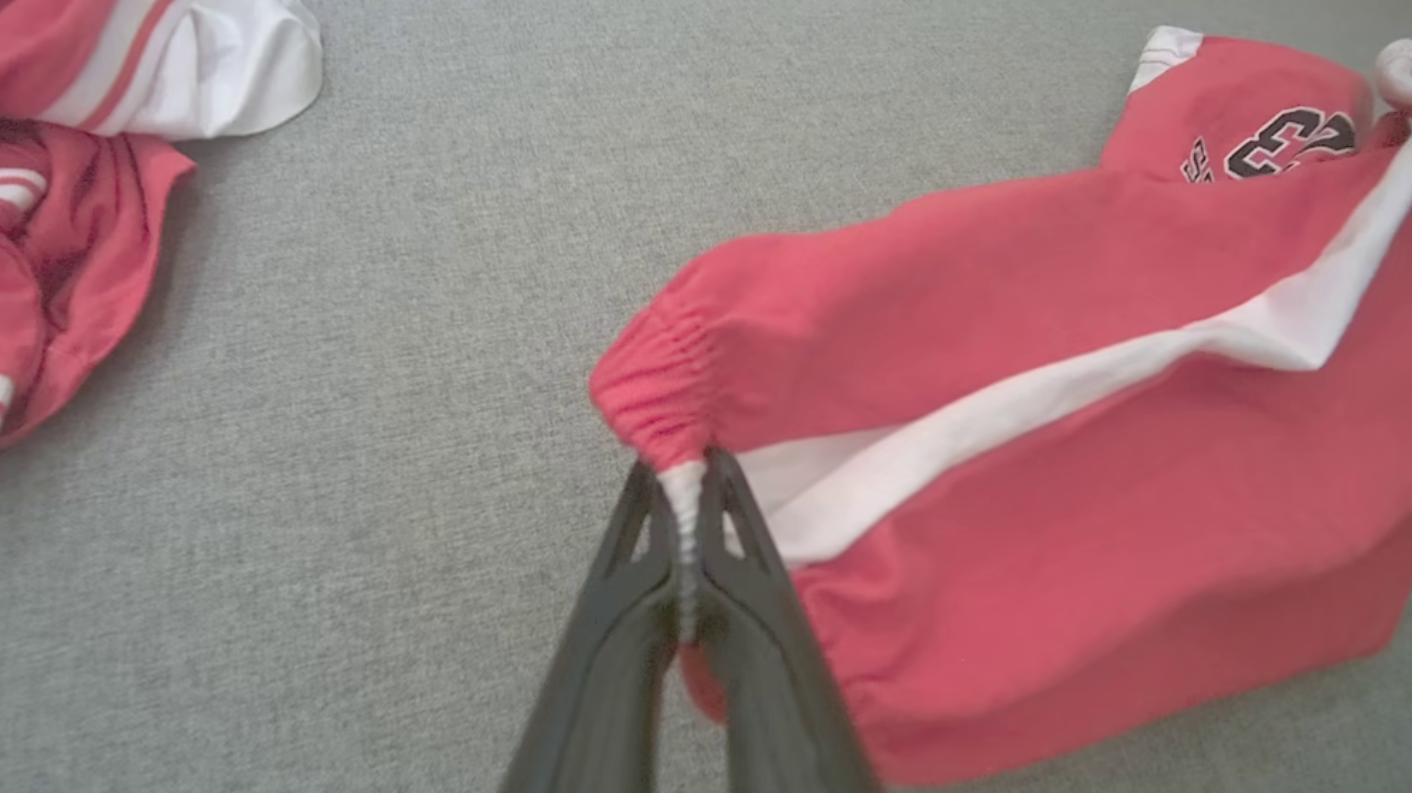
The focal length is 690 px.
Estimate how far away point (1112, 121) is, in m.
0.28
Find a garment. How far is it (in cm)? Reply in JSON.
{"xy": [1122, 435], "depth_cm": 14.2}
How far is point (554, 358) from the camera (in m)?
0.19
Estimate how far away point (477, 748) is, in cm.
14.3
